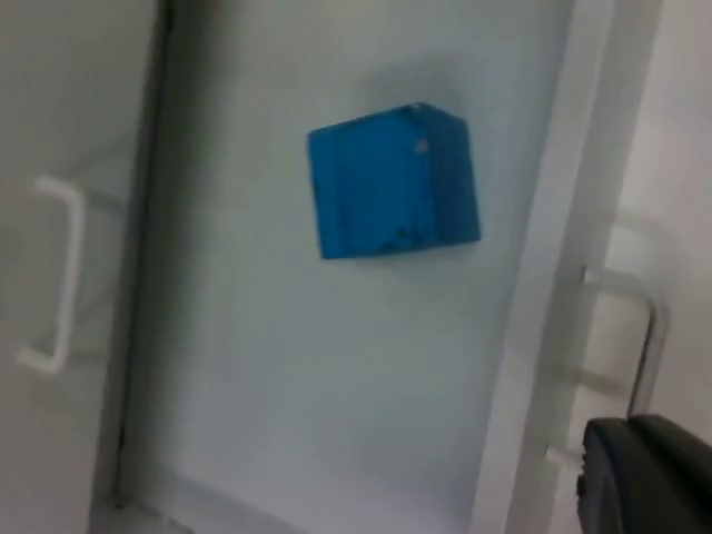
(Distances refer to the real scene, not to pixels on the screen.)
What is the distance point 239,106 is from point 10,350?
16.2 centimetres

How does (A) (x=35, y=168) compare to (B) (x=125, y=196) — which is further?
(B) (x=125, y=196)

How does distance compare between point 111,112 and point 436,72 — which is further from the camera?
point 436,72

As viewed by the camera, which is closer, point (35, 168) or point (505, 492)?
point (505, 492)

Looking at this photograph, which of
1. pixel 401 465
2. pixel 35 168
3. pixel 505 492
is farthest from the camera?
pixel 401 465

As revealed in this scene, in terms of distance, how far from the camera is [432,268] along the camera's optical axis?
0.30 meters

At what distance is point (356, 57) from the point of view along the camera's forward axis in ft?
1.08

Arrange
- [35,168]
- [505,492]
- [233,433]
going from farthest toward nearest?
[233,433], [35,168], [505,492]

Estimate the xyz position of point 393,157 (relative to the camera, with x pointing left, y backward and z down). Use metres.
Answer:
(-0.012, -0.248, -0.044)

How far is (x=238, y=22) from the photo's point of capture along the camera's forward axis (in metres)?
0.34

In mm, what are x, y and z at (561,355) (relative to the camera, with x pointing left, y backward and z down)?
(-73, -251, 28)

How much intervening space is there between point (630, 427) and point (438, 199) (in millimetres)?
149

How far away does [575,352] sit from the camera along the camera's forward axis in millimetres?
262

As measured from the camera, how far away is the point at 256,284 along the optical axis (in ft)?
1.16

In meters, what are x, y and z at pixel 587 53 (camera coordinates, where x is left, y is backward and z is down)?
(-0.070, -0.212, -0.070)

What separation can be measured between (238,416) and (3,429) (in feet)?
0.41

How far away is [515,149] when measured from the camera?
28.1 cm

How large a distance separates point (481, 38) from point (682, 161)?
0.10 meters

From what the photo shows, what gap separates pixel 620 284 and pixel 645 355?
0.090 feet

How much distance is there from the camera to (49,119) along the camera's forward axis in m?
0.25

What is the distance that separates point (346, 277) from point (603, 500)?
0.23 meters

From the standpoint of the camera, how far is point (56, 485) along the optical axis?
11.35 inches

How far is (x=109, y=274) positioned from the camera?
11.16 inches
